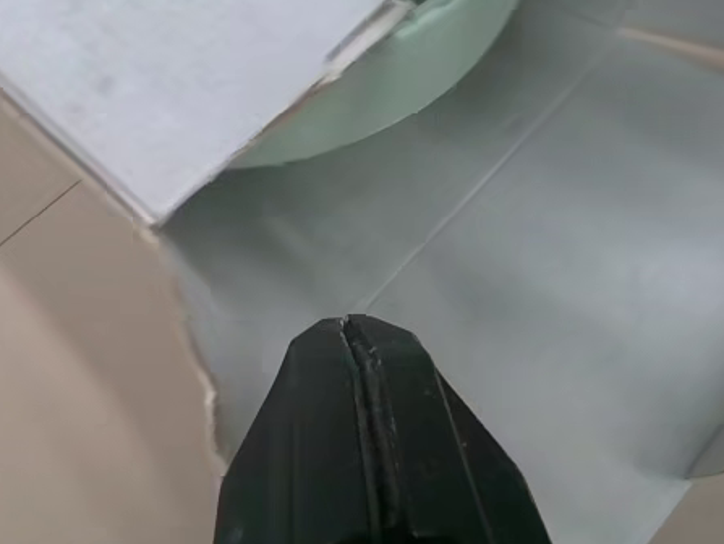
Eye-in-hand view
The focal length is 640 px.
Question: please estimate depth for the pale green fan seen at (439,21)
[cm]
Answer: 13.1 cm.

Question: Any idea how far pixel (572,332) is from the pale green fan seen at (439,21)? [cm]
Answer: 8.2 cm.

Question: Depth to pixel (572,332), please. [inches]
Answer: 6.5 in.

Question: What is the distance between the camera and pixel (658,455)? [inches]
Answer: 5.9 in.

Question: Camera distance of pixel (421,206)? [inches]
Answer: 7.3 in.

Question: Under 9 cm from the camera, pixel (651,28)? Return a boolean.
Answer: False

